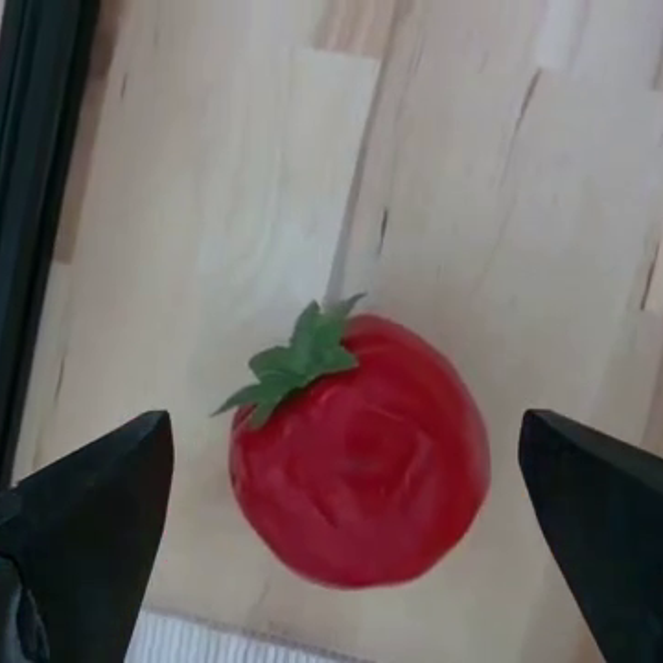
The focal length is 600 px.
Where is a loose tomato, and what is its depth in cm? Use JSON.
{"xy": [360, 452], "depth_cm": 13.0}
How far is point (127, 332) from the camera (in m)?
0.20
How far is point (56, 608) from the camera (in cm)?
6.7
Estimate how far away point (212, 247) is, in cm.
19.7
